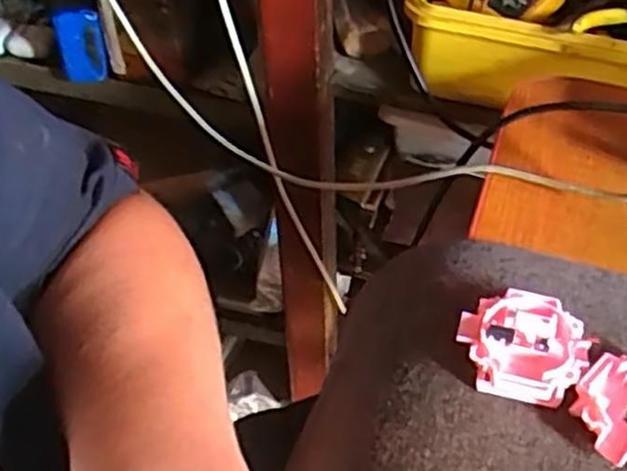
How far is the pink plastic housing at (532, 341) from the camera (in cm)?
32.3
